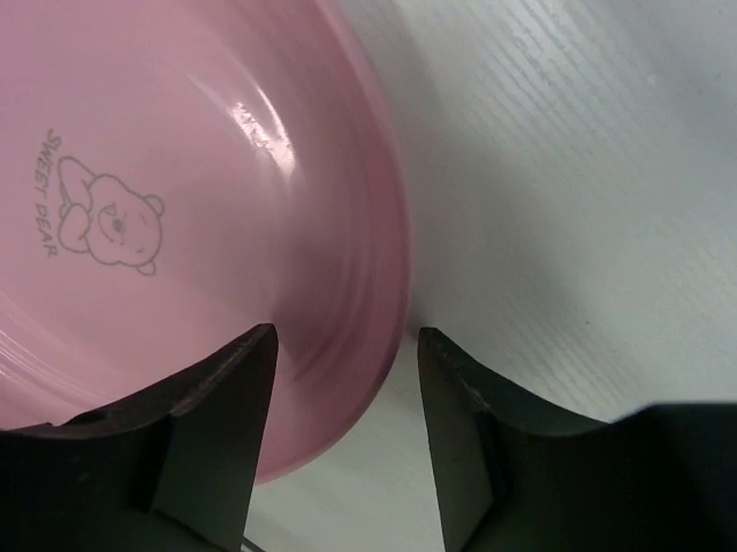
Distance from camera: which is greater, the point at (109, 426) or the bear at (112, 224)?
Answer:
the bear at (112, 224)
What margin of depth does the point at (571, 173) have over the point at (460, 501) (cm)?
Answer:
roughly 2.9 cm
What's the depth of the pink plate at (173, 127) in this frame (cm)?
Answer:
roughly 12.9 cm
